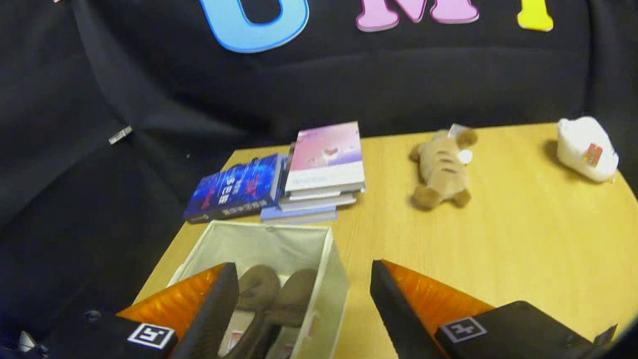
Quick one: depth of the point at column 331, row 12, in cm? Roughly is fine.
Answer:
58 cm.
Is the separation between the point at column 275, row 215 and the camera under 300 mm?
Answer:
No.
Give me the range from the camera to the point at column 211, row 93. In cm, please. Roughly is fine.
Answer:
79 cm.
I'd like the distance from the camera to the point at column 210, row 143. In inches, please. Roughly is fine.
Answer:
37 in.
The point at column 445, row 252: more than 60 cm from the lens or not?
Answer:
No.
